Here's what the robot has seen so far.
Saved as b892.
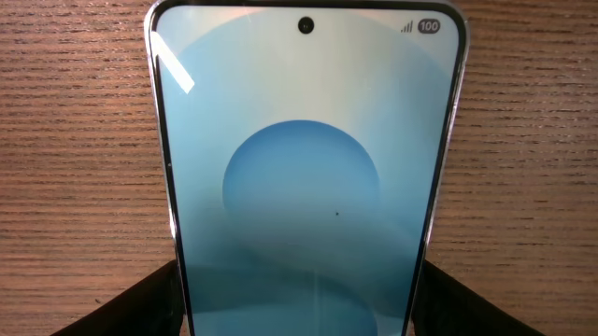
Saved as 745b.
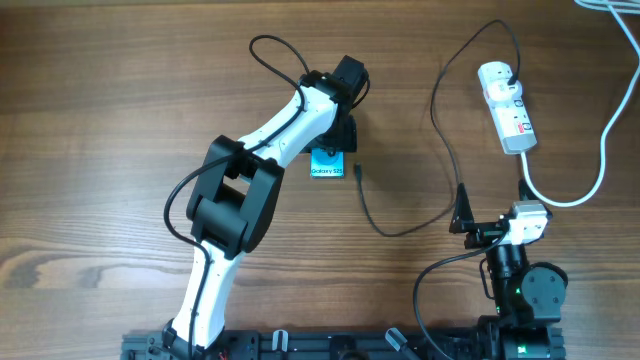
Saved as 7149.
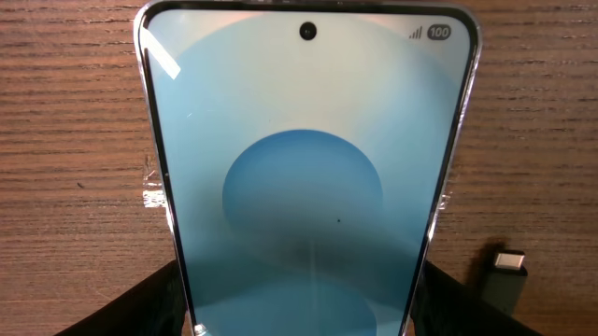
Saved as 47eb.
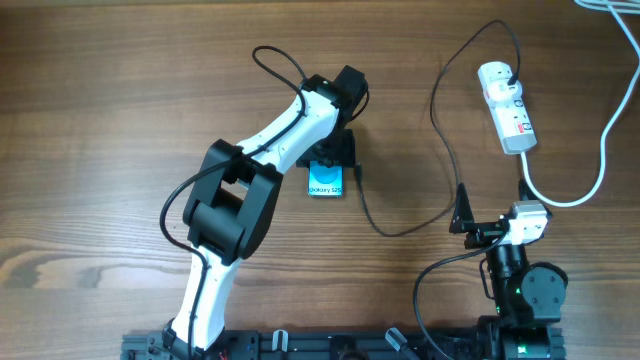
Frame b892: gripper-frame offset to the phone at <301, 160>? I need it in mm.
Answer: right by 1 mm; up by 41 mm; back by 3 mm
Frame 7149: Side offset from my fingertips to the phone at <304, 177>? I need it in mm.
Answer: right by 2 mm
